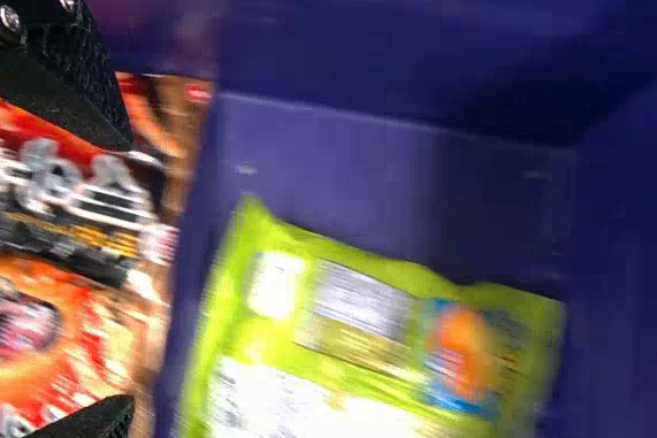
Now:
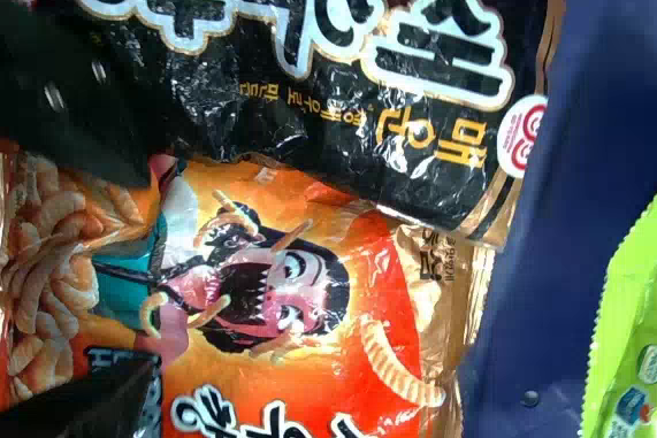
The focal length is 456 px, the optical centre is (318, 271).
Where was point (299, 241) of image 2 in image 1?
[37, 299]
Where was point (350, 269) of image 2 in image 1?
[67, 314]
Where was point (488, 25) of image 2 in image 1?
[135, 193]
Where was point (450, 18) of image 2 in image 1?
[114, 189]
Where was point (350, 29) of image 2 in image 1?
[62, 191]
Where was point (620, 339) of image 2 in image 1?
[211, 349]
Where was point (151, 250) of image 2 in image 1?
out of view
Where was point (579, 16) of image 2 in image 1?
[214, 192]
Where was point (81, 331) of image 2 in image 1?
out of view
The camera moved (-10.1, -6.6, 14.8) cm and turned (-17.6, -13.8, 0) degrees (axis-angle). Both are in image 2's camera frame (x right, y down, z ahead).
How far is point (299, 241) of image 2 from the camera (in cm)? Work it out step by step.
In image 1: (37, 299)
Lens distortion: small
Without the rotation = (37, 299) rotated by (17.6, 13.8, 0) degrees = (166, 161)
Disparity in x = 166 - 299 = -133 px
Pixels from centre = 166 - 318 = -152 px
Depth = (focal length × move right - pixels from centre × move ahead) / disparity = (456 × (-10.1) - (-152) × 14.8) / (-133) = (-4605.6 - (-2249.6)) / (-133) = -2356 / (-133) = 17.7 cm
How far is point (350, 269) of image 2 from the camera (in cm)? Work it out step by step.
In image 1: (67, 314)
Lens distortion: small
Without the rotation = (67, 314) rotated by (17.6, 13.8, 0) degrees = (193, 174)
Disparity in x = 193 - 350 = -157 px
Pixels from centre = 193 - 318 = -125 px
Depth = (focal length × move right - pixels from centre × move ahead) / disparity = (456 × (-10.1) - (-125) × 14.8) / (-157) = (-4605.6 - (-1850)) / (-157) = -2755.6 / (-157) = 17.6 cm
